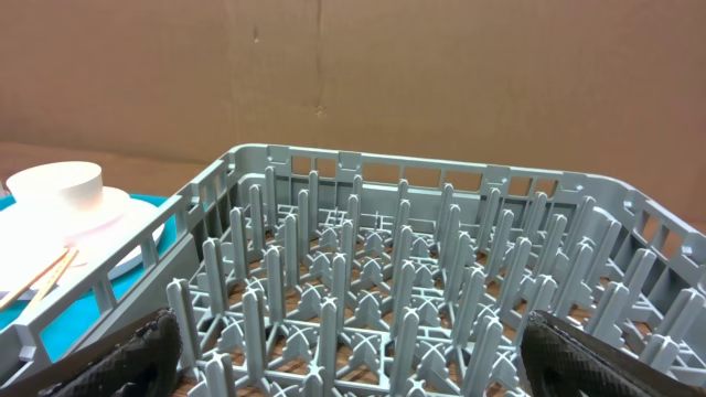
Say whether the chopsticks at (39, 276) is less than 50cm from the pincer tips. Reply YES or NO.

YES

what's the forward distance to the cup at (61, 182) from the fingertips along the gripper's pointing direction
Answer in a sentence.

The gripper's remaining advance to be level with the cup at (61, 182) is 25.6cm.

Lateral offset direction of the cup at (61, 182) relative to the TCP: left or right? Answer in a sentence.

Measured against the claw, the cup at (61, 182) lies left.

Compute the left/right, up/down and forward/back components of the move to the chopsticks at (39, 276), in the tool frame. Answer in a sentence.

The fingertips will meet the chopsticks at (39, 276) after a gripper-frame move of 28.4cm to the left, 12.8cm down and 18.9cm forward.

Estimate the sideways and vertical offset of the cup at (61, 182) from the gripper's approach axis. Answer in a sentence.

In the end effector's frame, pointing the fingers straight at the cup at (61, 182) calls for a shift of 29.2cm to the left and 6.3cm down.

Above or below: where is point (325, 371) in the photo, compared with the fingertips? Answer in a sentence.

In the photo, point (325, 371) is below the fingertips.

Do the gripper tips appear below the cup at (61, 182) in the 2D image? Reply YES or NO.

YES.

